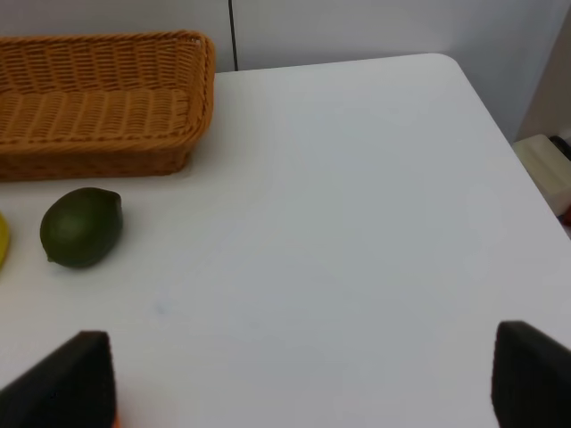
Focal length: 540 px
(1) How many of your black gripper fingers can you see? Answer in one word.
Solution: Two
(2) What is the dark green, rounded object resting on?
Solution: It is resting on the white table.
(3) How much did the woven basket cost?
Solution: Can't tell from the photo.
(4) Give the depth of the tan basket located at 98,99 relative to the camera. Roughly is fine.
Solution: 64 centimeters
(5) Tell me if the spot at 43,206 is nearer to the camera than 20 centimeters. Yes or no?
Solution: no
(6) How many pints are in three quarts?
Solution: Six pints
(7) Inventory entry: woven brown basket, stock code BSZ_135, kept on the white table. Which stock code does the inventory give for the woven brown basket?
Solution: The stock code for the basket is BSZ_135.
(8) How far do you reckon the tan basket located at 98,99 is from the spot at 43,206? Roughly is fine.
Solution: 17 centimeters
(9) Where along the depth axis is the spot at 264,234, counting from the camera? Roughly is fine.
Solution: 49 centimeters
